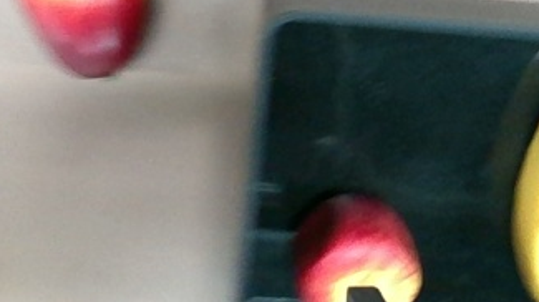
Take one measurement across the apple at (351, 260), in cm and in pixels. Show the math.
Actual size ~ 7.1 cm
Edge pixels: (295, 281), (412, 238)
Size in pixels = sqrt((412 - 295)**2 + (281 - 238)**2) = 125 px
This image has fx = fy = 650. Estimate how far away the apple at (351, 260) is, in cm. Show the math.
Depth = focal length * actual size / size in pixels = 650 * 7.1 / 125 = 36.9 cm
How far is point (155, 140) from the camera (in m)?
0.397
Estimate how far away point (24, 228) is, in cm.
41.9
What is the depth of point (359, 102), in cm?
38.7
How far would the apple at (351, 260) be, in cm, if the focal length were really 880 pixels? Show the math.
Depth = focal length * actual size / size in pixels = 880 * 7.1 / 125 = 50.0 cm
